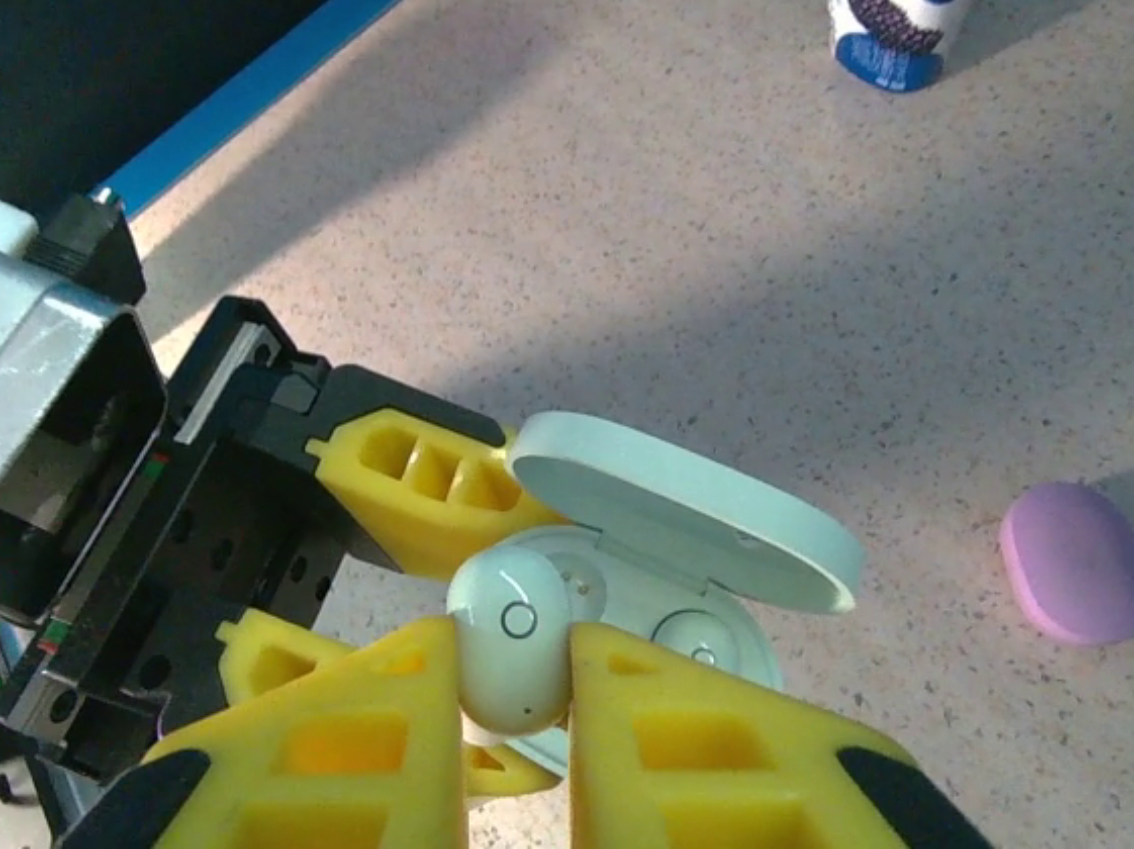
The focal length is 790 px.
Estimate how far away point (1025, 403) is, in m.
0.34
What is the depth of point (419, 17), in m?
0.58
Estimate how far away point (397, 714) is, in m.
0.07
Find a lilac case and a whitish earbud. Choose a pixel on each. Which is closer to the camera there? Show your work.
Lilac case: at (1072, 550), depth ≈ 28.7 cm
Whitish earbud: at (510, 607), depth ≈ 8.8 cm
Depths: 8.8 < 28.7
Closer to the camera: whitish earbud
